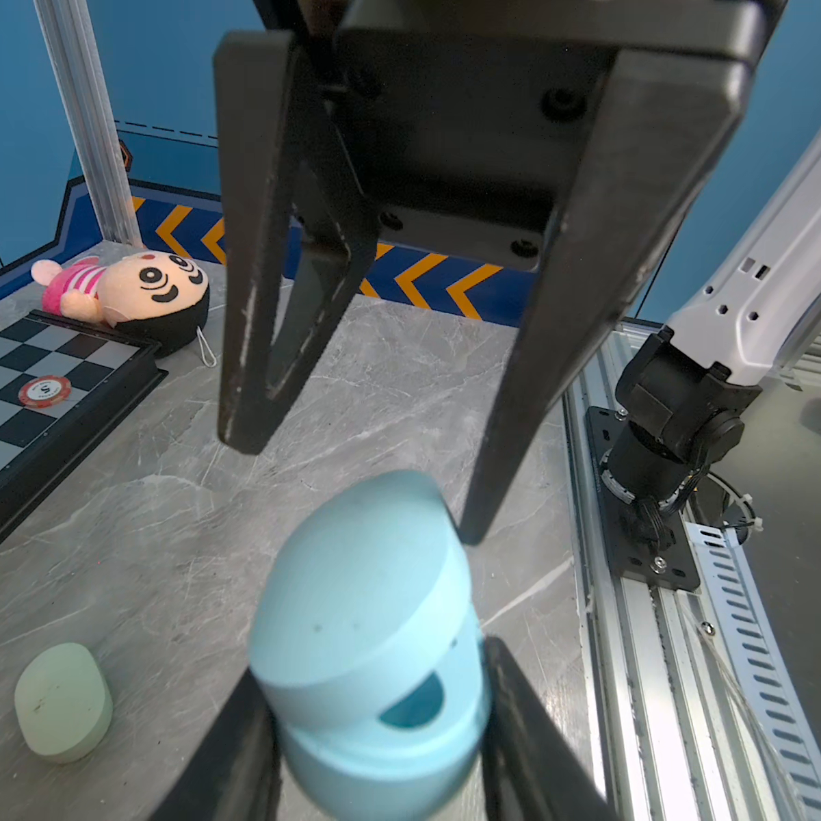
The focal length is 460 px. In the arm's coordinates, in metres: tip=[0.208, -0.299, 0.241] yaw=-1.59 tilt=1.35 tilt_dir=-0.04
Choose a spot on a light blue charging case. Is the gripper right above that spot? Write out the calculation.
Light blue charging case: at (367, 671)
Going straight down, the gripper lands at: (377, 667)
Gap right in the picture ≈ -0.004 m
Gap up in the picture ≈ -0.012 m
Picture right, in the arm's axes = (cos(yaw), sin(yaw)) = (cos(-1.59), sin(-1.59)) = (-0.019, -1.000)
Picture up, in the arm's axes = (-sin(yaw), cos(yaw)) = (1.000, -0.019)
Move = gap right × picture right + gap up × picture up = -0.004 × (-0.019, -1.000) + (-0.012) × (1.000, -0.019) = (-0.012, 0.004) m
Target = tip + move = (0.208, -0.299) + (-0.012, 0.004) = (0.196, -0.295) m
Length of the move = √((-0.012)² + 0.004²) = 0.013 m
Lined up (within 0.02 m)? 0.013 < 0.02, so yes
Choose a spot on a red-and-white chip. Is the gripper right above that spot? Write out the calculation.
Red-and-white chip: at (44, 391)
Going straight down, the gripper lands at: (377, 667)
Gap right in the picture ≈ -0.282 m
Gap up in the picture ≈ 0.288 m
Picture right, in the arm's axes = (cos(yaw), sin(yaw)) = (cos(-1.59), sin(-1.59)) = (-0.019, -1.000)
Picture up, in the arm's axes = (-sin(yaw), cos(yaw)) = (1.000, -0.019)
Move = gap right × picture right + gap up × picture up = -0.282 × (-0.019, -1.000) + 0.288 × (1.000, -0.019) = (0.293, 0.277) m
Target = tip + move = (0.208, -0.299) + (0.293, 0.277) = (0.501, -0.022) m
Length of the move = √(0.293² + 0.277²) = 0.403 m
Lined up (within 0.02 m)? 0.403 ≥ 0.02, so no
